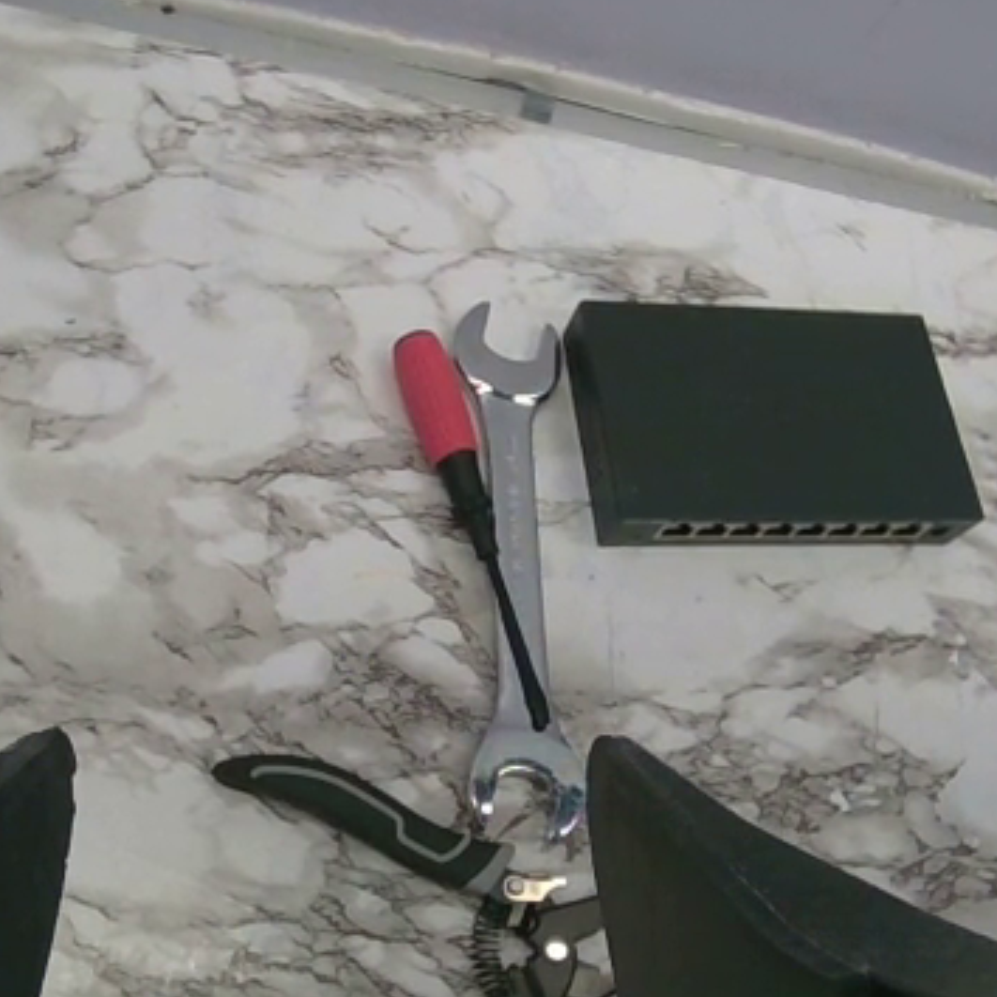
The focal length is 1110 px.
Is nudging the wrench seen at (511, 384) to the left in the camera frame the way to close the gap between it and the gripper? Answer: yes
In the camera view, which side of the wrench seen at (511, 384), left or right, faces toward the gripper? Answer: left
